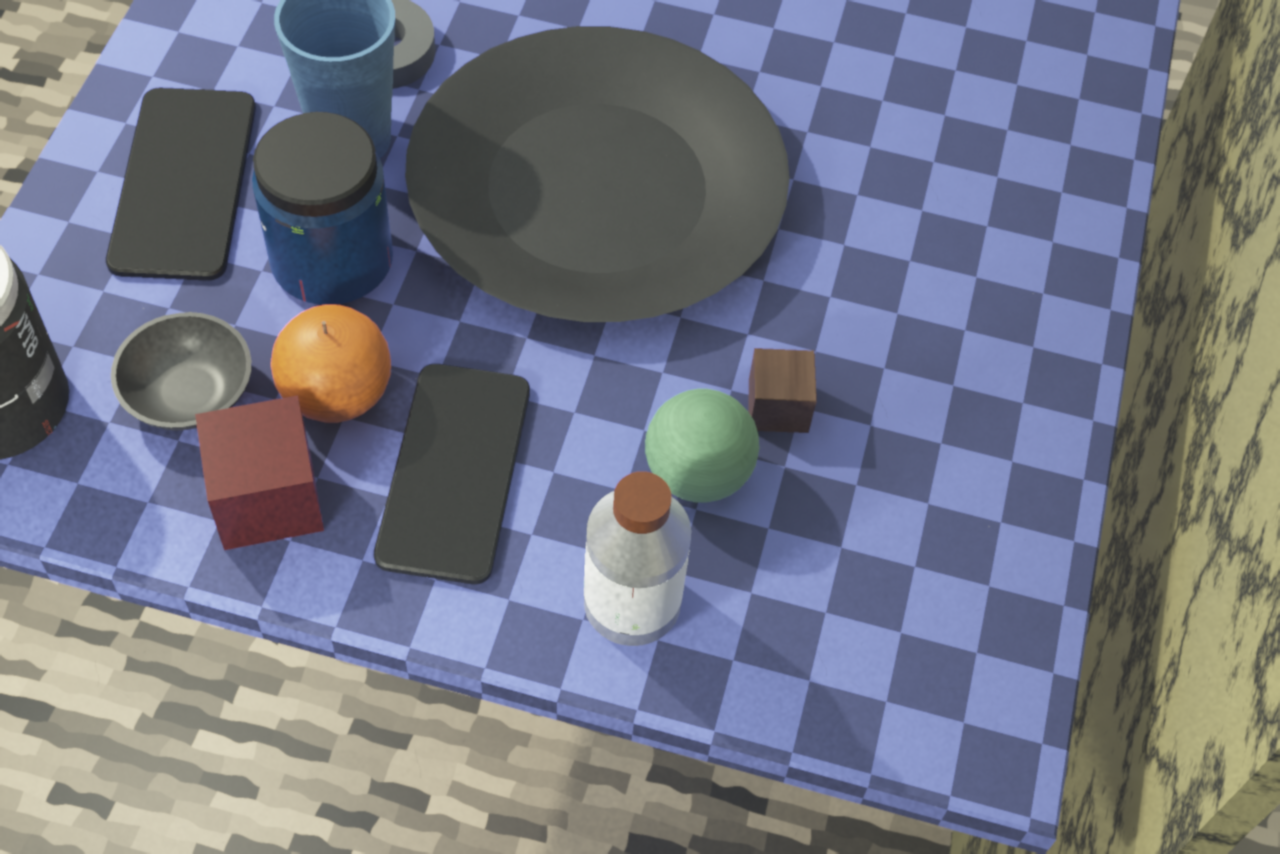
> depth of the phone @ [453, 474]
~102.7 cm.
> Please estimate how far the phone @ [453, 474] lies from the plate @ [597, 173].
~25.1 cm.
> the camera and the plate @ [597, 173] more than 60 cm apart?
Yes.
> Is the distance from the camera to point [274, 266] smaller than the distance from the camera to point [638, 508]?
No.
> Give me the depth of the jar @ [322, 208].
~101.5 cm.
> If I'm looking through this camera, how far away is point [742, 257]?
~110.5 cm.
